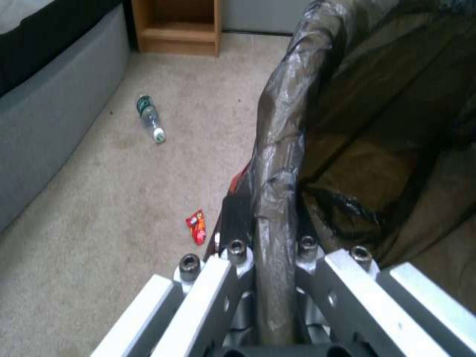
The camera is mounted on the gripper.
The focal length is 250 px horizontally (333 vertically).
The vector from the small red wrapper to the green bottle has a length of 37.3 centimetres.
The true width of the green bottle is 5.8 centimetres.
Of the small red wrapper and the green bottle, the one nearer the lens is the small red wrapper.
